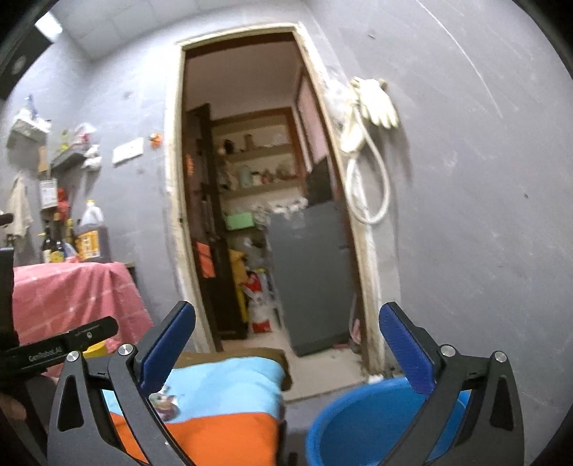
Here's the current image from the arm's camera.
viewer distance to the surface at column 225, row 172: 207.7cm
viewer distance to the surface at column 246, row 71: 154.0cm
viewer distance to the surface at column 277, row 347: 138.1cm
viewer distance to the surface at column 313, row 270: 120.1cm
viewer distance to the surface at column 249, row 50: 127.6cm
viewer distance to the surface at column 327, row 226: 121.2cm
